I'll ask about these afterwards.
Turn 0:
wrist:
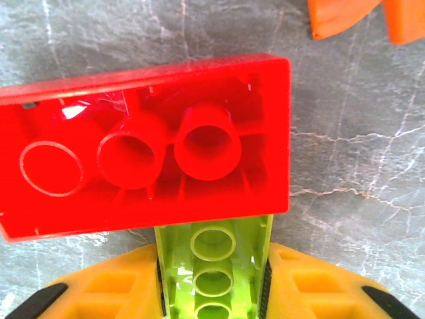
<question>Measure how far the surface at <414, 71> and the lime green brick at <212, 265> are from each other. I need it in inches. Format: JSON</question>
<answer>{"answer_in": 3.0}</answer>
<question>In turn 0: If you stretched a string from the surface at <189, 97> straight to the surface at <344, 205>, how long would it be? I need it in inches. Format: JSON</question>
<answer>{"answer_in": 2.4}</answer>
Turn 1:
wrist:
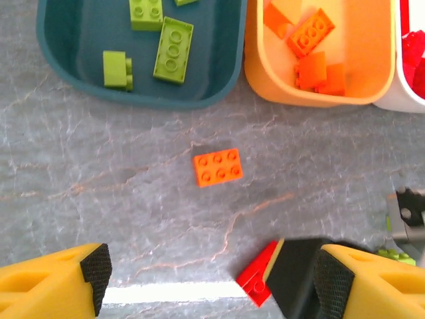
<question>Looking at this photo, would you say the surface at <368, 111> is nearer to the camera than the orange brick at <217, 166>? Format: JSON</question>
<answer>{"answer": false}</answer>
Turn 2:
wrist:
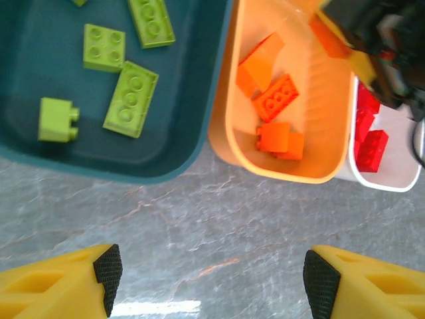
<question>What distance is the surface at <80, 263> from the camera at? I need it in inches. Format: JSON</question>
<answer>{"answer_in": 2.9}</answer>
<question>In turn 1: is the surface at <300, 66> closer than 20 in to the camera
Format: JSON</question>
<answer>{"answer": true}</answer>
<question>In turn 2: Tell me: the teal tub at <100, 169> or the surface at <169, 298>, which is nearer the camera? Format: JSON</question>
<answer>{"answer": "teal tub at <100, 169>"}</answer>
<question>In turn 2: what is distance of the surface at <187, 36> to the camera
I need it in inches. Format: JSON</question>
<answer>{"answer_in": 10.8}</answer>
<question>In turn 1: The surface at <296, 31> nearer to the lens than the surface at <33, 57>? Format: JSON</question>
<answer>{"answer": false}</answer>
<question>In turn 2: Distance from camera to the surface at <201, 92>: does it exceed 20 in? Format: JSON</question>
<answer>{"answer": false}</answer>
